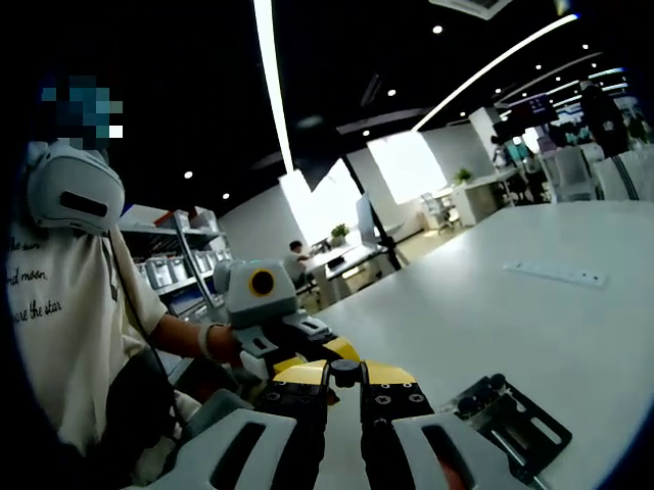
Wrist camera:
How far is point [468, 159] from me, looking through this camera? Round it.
roughly 463 cm
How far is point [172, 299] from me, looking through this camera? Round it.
roughly 148 cm
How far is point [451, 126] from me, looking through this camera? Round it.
roughly 457 cm
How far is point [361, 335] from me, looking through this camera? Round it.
roughly 54 cm
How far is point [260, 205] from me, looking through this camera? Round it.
roughly 459 cm
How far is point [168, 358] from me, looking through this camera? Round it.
roughly 97 cm
